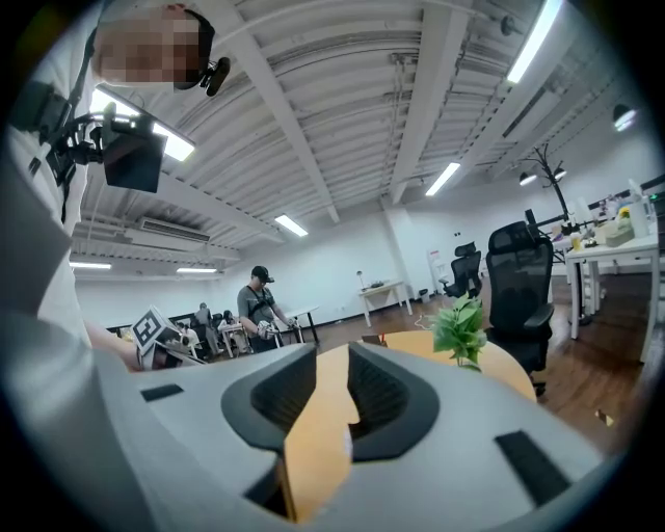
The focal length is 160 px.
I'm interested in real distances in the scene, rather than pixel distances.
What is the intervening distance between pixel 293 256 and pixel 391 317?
3.116 meters

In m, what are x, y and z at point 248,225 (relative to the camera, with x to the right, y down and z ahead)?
(-1.727, -0.806, 3.042)

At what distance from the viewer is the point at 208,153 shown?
4.545 feet

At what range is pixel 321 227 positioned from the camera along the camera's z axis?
14.609ft

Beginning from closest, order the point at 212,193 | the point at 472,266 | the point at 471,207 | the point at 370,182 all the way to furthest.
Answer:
the point at 472,266 < the point at 212,193 < the point at 370,182 < the point at 471,207

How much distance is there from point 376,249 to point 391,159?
2.277 meters

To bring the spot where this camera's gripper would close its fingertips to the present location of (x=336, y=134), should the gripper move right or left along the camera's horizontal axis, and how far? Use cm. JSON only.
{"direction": "right", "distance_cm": 8.3}

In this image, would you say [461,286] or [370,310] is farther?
[370,310]

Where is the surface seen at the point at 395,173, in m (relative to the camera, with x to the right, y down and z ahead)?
(1.404, -1.984, 2.987)

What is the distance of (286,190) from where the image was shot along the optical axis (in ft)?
9.081

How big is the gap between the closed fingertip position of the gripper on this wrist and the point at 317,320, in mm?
4545

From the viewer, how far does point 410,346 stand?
68.6 cm

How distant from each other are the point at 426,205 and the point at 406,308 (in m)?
3.019

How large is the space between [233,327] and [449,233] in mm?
6219

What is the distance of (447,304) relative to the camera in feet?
8.919

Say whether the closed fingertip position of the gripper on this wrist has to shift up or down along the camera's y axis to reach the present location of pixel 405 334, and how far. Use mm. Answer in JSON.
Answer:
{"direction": "down", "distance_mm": 367}

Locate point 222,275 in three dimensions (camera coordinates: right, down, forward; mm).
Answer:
(-3853, 419, 4957)

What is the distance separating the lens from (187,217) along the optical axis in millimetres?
2331

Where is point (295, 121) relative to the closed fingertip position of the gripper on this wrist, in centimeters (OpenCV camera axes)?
(-35.7, -153.9, 116.3)

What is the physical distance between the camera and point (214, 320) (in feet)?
12.349

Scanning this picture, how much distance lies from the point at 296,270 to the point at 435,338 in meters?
4.367

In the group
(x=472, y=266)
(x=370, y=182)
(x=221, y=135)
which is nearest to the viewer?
(x=221, y=135)

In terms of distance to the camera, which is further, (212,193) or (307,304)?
(307,304)

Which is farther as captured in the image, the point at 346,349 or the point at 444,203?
the point at 444,203

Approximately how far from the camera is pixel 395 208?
396.2 cm

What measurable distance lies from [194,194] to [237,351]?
3.792m

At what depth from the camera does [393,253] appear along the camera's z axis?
161.57 inches
